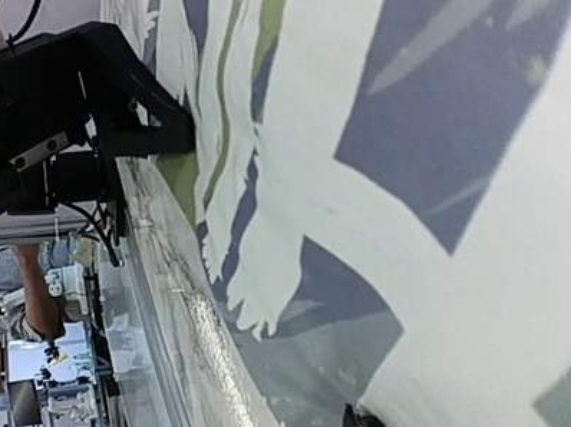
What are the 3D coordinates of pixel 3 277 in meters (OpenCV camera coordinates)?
(-0.839, 0.198, 1.305)

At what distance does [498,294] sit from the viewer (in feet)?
0.224

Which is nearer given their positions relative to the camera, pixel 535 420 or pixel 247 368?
pixel 535 420

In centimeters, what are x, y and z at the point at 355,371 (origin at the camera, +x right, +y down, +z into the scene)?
(1.6, 3.6, 10.9)

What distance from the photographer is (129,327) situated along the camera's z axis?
52.4 cm

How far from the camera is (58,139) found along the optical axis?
0.232 m

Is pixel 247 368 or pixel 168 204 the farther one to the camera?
pixel 168 204

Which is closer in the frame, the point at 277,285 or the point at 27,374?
the point at 277,285

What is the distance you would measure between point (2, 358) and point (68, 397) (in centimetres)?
76.2

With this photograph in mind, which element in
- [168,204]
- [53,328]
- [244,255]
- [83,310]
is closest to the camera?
[244,255]

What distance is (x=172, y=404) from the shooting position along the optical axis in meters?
0.343

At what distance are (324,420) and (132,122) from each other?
6.69 inches

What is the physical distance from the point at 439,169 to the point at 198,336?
19.7 centimetres

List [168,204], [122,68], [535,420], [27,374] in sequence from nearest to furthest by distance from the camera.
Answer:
[535,420], [122,68], [168,204], [27,374]

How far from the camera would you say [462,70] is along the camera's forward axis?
69 mm

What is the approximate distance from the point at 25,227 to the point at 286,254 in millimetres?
794

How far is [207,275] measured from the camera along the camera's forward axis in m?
0.218

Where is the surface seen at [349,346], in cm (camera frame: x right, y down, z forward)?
(1.5, 3.0, 10.9)

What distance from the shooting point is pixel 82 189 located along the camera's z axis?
1.760ft

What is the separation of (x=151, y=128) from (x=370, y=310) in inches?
5.63

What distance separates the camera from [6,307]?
1.275m

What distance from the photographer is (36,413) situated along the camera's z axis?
3134 millimetres

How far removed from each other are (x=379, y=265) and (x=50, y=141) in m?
0.196
